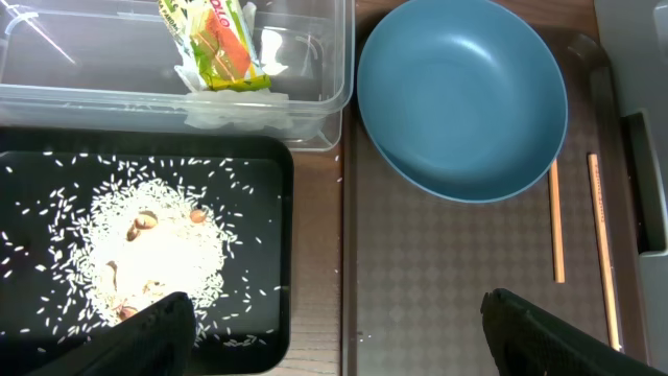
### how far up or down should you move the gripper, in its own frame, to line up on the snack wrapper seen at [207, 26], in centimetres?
up: 7.0 cm

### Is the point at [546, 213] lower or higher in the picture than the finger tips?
higher

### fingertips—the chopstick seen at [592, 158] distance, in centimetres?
38.5 cm

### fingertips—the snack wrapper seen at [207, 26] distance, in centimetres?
24.1 cm

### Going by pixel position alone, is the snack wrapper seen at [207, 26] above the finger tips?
yes

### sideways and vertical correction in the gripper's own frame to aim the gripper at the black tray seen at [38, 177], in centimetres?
left: 26.0 cm / down: 4.8 cm

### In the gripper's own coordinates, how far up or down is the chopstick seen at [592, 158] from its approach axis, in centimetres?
down: 5.7 cm

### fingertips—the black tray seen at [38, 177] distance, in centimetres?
32.9 cm

